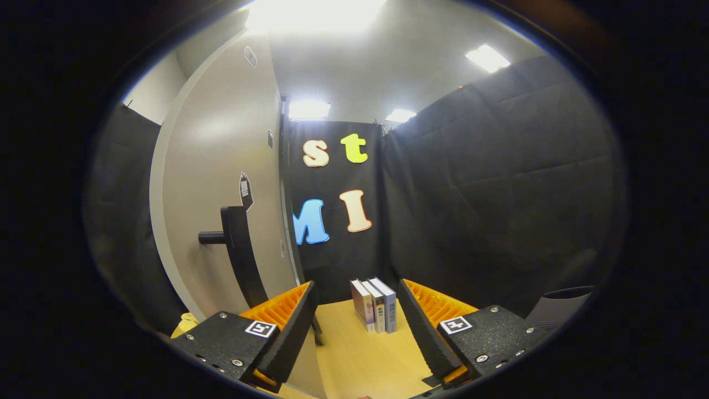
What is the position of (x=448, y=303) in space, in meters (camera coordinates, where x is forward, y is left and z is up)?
(0.092, -0.059, -0.073)

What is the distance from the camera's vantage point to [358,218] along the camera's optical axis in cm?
158.5

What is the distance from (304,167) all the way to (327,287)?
126.4 cm

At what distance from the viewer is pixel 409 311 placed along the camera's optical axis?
10.9 cm

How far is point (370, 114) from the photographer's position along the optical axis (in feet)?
7.370

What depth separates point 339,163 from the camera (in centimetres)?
174.0

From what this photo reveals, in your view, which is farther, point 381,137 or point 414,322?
point 381,137

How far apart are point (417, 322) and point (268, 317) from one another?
93mm

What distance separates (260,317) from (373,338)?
59.2cm

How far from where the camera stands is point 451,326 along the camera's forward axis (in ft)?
0.201

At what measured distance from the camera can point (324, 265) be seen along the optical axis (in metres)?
1.406

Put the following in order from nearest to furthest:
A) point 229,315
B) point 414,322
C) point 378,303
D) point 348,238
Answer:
1. point 229,315
2. point 414,322
3. point 378,303
4. point 348,238

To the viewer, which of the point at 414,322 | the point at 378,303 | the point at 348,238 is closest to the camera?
the point at 414,322

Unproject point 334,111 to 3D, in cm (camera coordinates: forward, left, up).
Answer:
(209.2, 32.6, 146.1)

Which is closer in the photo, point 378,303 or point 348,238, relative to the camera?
point 378,303

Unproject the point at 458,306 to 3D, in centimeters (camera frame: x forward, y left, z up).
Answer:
(8.5, -6.3, -7.3)

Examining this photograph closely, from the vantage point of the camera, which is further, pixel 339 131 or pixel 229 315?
pixel 339 131

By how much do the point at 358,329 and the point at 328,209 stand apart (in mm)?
1184

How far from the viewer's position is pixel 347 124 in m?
1.946

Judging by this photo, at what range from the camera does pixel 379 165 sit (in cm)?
179.9

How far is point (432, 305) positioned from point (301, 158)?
182.0cm

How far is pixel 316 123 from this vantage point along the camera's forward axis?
1866 mm

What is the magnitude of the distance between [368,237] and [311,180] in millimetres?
792
